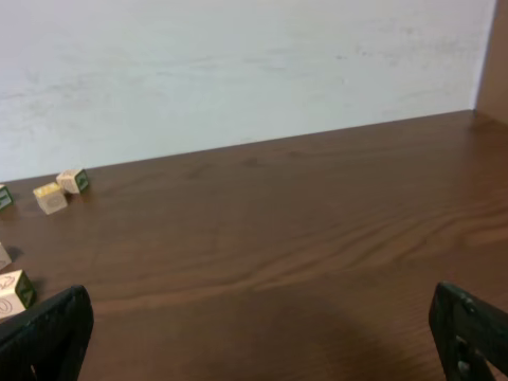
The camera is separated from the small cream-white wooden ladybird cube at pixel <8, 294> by 31.1 cm.
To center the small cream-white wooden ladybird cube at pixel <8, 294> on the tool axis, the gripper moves 22.5 cm to the left and 14.6 cm down.
